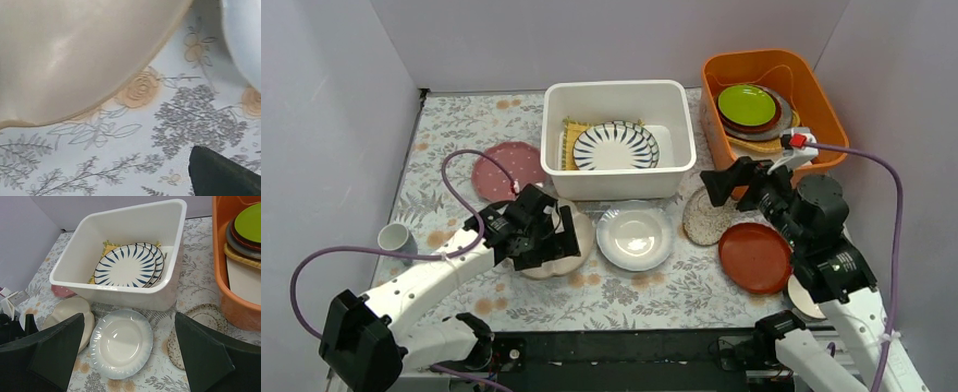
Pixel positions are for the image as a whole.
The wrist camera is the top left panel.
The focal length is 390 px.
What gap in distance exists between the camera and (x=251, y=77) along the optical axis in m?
0.231

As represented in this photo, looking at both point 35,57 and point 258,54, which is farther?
point 258,54

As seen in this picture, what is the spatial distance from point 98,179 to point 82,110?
0.093 m

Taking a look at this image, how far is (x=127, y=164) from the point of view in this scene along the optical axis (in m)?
0.277

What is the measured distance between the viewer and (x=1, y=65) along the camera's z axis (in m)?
0.168

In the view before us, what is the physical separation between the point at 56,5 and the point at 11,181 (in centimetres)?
11.9

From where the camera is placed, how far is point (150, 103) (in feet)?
0.855

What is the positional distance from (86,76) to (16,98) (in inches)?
1.42

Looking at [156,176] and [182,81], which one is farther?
[156,176]

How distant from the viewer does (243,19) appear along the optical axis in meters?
0.213

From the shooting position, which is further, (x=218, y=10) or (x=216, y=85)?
(x=216, y=85)

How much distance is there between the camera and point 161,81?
0.255m

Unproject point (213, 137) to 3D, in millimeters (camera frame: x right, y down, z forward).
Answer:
(61, 30, 300)

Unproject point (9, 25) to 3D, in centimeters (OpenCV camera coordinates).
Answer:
(-5.3, -3.2, 16.6)

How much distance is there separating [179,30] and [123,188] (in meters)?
0.121

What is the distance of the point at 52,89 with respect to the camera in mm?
189

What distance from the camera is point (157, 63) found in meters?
0.247
